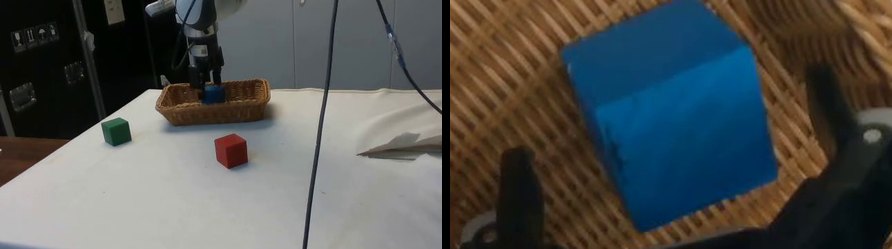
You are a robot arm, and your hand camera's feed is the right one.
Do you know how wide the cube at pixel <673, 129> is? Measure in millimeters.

51 mm

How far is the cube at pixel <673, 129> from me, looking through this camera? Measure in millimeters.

238 mm

